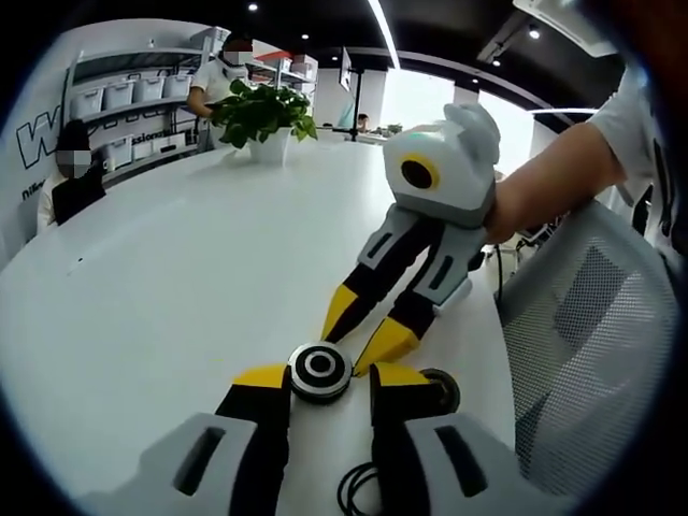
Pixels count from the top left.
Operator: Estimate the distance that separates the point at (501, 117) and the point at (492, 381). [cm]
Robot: 596.0cm
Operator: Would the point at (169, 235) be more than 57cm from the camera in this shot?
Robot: nope
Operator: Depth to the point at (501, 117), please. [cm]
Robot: 345.4cm
